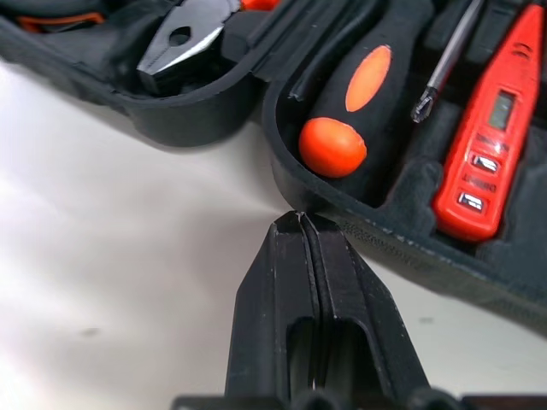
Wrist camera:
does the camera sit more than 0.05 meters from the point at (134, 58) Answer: yes
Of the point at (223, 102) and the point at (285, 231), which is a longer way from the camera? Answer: the point at (223, 102)
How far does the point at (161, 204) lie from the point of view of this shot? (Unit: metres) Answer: about 0.111 meters
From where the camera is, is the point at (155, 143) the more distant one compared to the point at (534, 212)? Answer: yes
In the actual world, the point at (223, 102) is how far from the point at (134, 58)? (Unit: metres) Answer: about 0.033 meters
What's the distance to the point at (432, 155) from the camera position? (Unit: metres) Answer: about 0.100 meters
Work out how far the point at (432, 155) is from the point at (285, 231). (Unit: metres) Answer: about 0.053 meters
